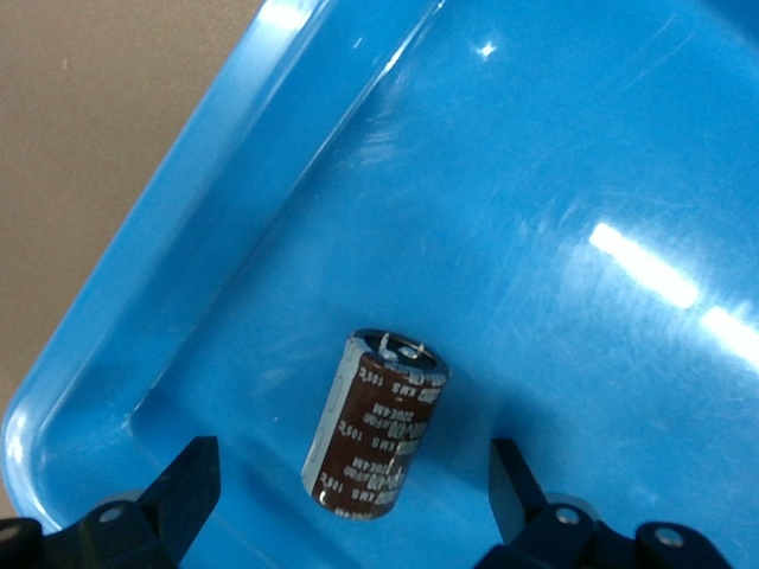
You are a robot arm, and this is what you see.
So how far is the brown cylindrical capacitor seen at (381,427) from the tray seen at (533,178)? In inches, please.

3.2 in or so.

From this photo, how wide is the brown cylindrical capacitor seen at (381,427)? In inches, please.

Probably around 1.1 in.

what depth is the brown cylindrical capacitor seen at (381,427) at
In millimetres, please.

I'd say 122 mm.

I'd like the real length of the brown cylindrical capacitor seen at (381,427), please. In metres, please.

0.053 m, roughly.

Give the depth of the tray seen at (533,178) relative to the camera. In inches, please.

Close to 5.1 in.

